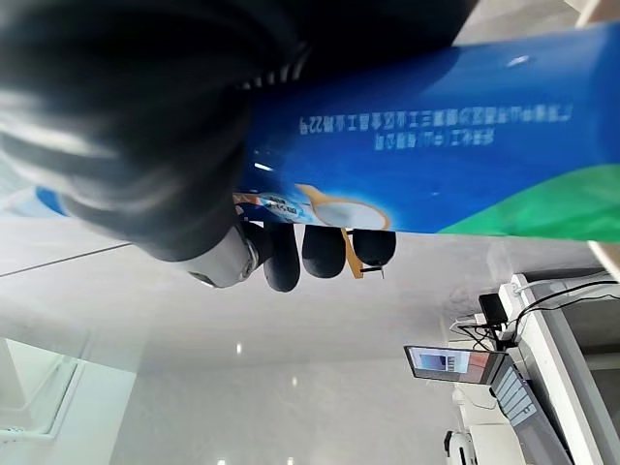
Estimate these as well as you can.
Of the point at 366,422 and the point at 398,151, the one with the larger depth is the point at 366,422.
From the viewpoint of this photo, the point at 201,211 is 7.6cm away.
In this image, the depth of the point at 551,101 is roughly 5.7cm.
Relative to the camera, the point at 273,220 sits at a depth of 11.8cm.
